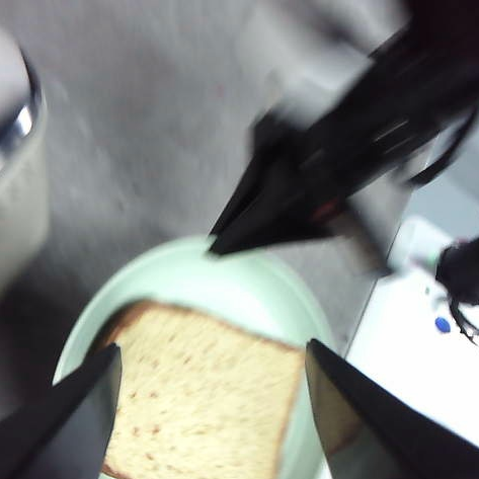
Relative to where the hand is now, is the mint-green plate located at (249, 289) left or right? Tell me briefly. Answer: In this image, the mint-green plate located at (249, 289) sits on the gripper's right.
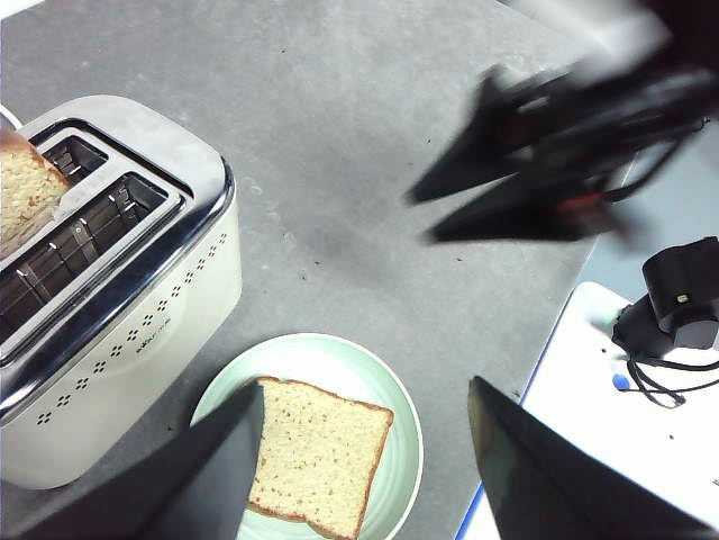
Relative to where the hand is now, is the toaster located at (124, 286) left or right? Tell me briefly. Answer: In this image, the toaster located at (124, 286) sits on the gripper's left.
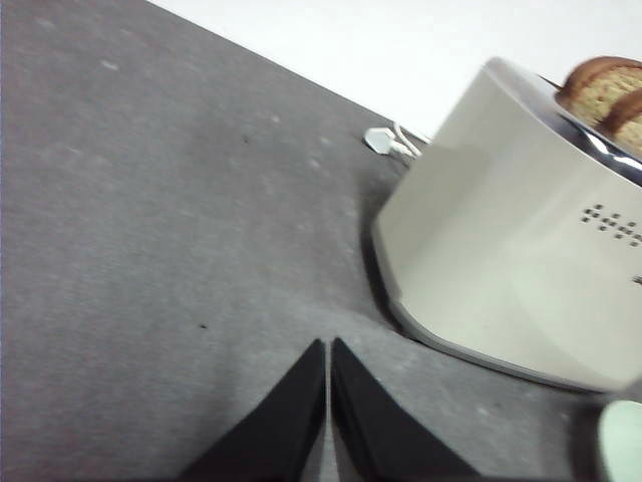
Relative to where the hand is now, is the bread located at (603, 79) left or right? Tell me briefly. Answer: In this image, the bread located at (603, 79) sits on the gripper's right.
